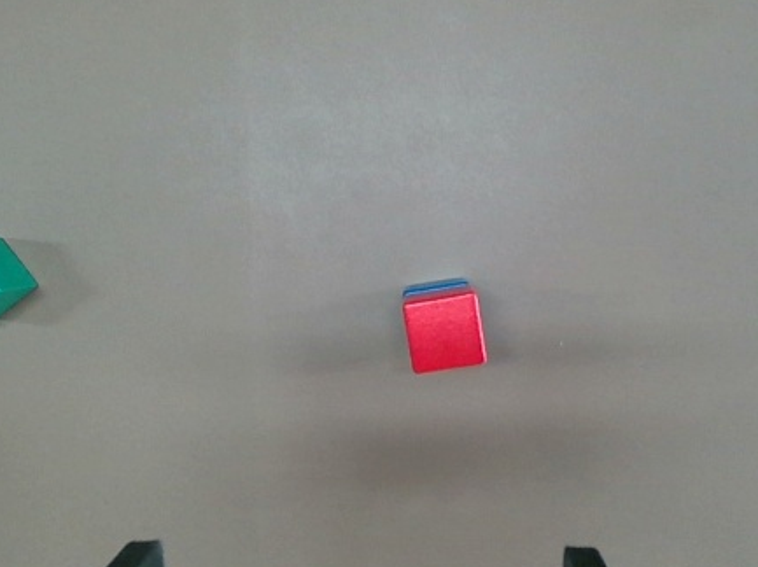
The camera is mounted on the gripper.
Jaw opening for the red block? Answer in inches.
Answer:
Around 2.0 in across.
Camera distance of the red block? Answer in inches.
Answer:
The red block sits about 18.2 in away.
